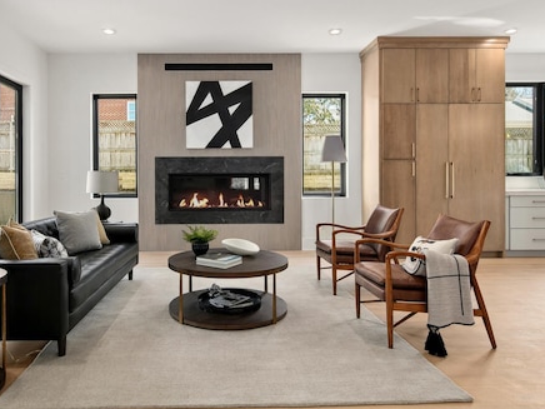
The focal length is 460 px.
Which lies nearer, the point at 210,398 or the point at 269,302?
the point at 210,398

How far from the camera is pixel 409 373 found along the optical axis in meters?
2.50

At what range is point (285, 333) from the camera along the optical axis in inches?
121

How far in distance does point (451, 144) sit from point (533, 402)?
450cm

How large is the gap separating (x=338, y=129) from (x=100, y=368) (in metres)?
5.34

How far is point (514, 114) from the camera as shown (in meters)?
7.04

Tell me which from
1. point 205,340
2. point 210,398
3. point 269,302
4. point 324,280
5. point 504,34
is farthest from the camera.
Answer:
point 504,34

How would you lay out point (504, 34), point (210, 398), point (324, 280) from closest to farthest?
point (210, 398)
point (324, 280)
point (504, 34)

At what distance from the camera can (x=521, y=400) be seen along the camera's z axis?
88.5 inches

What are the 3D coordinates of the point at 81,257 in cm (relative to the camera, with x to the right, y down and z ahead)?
(-160, 44, 370)

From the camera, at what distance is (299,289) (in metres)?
4.31

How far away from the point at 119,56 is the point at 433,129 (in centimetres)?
441

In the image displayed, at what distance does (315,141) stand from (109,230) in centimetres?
355

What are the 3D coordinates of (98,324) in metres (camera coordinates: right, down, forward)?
(-1.25, 0.86, 3.16)

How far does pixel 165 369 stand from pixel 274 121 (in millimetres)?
4739

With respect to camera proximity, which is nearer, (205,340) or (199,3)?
(205,340)

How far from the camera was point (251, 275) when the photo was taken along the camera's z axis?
3.12m

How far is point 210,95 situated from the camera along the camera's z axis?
6.48 meters

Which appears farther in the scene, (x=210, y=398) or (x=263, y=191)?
(x=263, y=191)

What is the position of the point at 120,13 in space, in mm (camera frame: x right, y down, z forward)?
(-1652, -2073, 4899)

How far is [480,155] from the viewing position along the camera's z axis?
248 inches

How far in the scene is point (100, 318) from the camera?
3302 mm

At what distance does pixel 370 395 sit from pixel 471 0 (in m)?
4.34
